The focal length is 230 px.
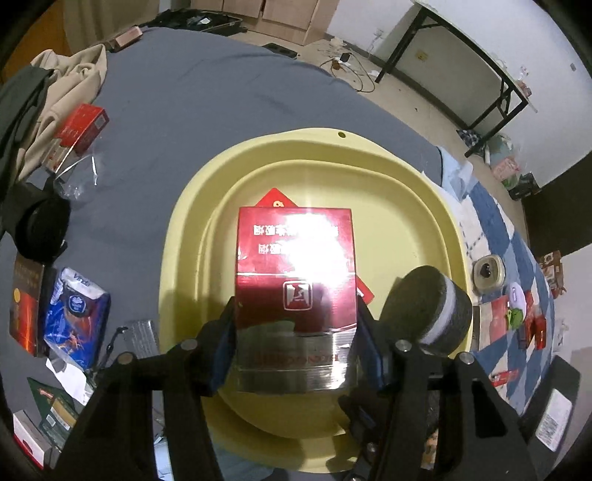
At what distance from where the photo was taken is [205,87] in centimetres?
19.7

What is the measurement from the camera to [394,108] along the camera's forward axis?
3.544ft

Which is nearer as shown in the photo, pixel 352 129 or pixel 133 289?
pixel 133 289

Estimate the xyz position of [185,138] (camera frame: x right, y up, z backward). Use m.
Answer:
(-0.101, 0.099, -0.174)

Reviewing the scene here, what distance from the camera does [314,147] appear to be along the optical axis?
169 millimetres

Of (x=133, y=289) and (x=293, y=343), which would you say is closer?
(x=293, y=343)

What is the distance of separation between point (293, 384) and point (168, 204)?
0.501 feet

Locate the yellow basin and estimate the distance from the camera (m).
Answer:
(425, 207), 0.195 m

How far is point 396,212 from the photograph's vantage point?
20.4 centimetres

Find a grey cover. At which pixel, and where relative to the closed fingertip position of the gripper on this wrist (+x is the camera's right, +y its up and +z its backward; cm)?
(166,110), offset (-13.4, 17.7, -4.6)

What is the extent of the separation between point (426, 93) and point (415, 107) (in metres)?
0.356

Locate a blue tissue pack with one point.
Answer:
(75,315)

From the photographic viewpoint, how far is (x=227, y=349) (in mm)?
83

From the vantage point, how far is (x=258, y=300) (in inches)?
3.79

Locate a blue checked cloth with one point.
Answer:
(510, 259)

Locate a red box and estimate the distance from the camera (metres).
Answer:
[275, 197], 0.166 metres

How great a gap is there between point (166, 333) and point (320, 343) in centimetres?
8.5

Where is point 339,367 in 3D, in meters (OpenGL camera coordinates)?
(0.021, -0.057, -0.093)

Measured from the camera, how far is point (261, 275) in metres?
0.099

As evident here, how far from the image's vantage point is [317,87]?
0.241 m

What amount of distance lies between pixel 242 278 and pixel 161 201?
0.111m
